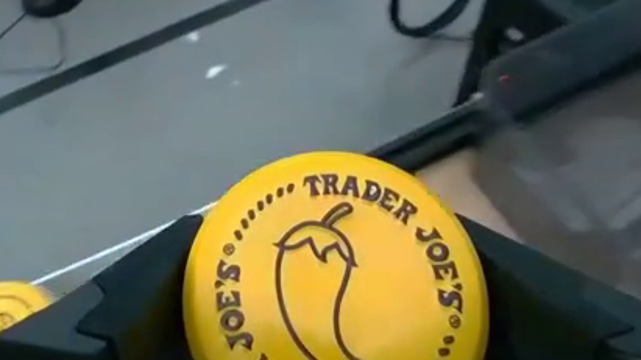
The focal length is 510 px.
- Give the depth of the point at (244,35) relative to the camera.
Options: 240 centimetres | 156 centimetres
- 156 centimetres
- From where this photo was taken, how far away is the yellow-lidded spice jar seen at (336,290)?
Options: 12 centimetres | 5 centimetres | 8 centimetres
- 8 centimetres
- Estimate how far from the lens the point at (502,44) is.
Options: 186 centimetres | 91 centimetres
- 91 centimetres
